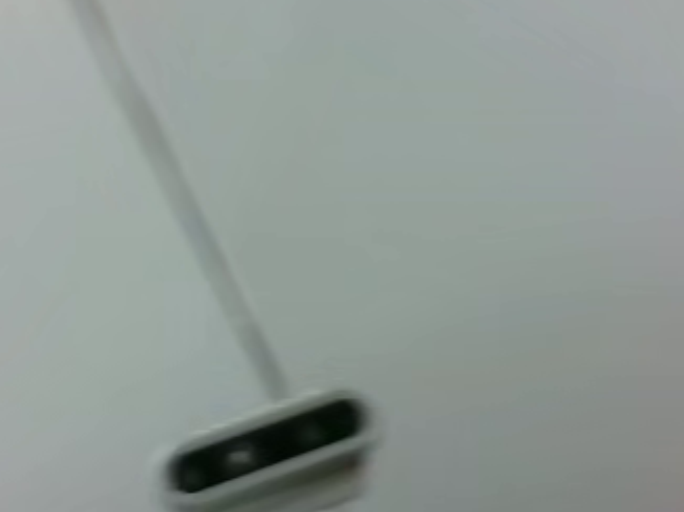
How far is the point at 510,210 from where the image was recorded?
805mm

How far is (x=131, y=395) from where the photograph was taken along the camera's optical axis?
2.495 feet

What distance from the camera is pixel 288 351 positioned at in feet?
2.53

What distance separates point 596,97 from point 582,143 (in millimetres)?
33

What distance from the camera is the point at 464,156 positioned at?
0.81 meters

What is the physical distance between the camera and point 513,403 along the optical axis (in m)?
0.78

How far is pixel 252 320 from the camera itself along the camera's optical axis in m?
0.78

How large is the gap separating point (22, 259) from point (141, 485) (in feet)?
0.52

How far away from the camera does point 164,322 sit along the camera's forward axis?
0.77m

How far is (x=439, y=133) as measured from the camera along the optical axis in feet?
2.67

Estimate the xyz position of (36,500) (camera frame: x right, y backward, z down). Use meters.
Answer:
(-0.179, -0.745, 0.144)

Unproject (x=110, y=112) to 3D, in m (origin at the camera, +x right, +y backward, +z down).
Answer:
(-0.144, -0.799, -0.089)

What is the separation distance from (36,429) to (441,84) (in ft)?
1.09

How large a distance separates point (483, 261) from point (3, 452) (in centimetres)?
31.4

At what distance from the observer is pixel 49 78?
0.80m

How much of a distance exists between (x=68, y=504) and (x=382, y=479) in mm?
186

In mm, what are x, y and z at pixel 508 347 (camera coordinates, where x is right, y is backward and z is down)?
(104, -784, 57)

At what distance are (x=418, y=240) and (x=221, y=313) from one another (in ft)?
0.43
